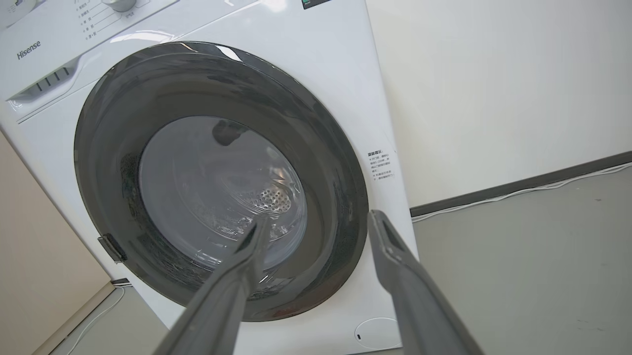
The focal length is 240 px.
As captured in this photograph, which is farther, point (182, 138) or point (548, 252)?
point (548, 252)

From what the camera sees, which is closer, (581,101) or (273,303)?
(273,303)

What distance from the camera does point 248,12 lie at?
0.29 metres

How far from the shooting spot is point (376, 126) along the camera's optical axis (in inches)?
13.39

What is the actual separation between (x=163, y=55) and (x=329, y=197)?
0.919ft

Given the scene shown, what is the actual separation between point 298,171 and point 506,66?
23.87 inches

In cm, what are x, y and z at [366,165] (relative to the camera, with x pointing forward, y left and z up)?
(36.1, -7.7, 1.9)

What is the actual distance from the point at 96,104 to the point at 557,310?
883 millimetres

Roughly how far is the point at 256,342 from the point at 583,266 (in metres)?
0.76

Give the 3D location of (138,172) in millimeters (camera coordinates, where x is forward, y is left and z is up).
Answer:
(406, 300, 9)

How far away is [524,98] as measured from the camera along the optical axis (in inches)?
23.79

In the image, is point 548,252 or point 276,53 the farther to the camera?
point 548,252

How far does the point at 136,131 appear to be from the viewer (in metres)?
0.36

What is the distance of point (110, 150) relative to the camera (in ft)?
1.21

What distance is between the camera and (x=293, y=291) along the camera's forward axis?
1.390 ft

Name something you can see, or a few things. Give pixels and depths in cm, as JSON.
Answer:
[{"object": "machine door", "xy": [217, 182], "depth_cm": 43.8}]

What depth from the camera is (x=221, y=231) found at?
473 mm

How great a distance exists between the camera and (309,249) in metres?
0.40
